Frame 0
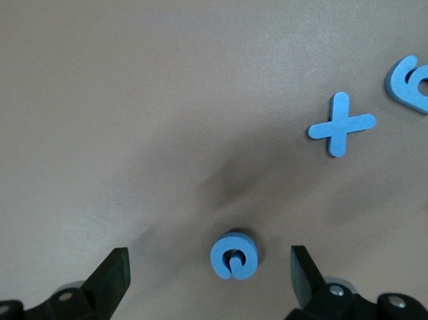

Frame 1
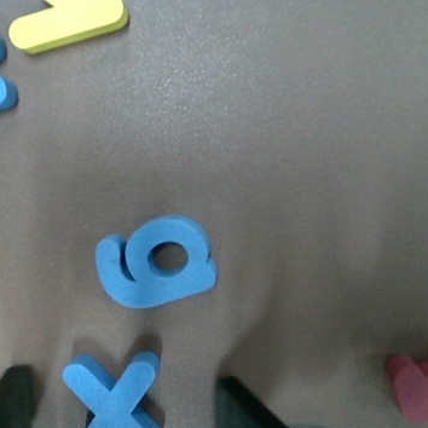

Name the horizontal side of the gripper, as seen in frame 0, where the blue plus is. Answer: right
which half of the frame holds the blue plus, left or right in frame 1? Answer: left
